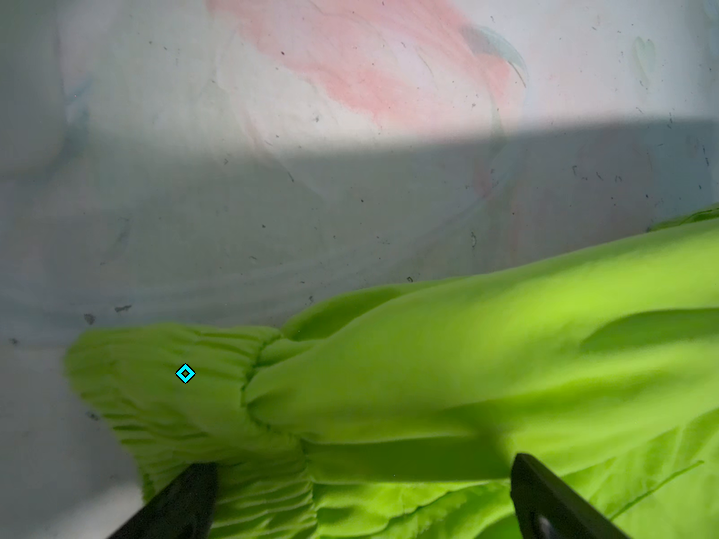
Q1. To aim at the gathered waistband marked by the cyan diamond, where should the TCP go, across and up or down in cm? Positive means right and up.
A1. (-5.4, 2.5)

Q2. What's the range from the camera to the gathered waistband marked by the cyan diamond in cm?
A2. 9.4

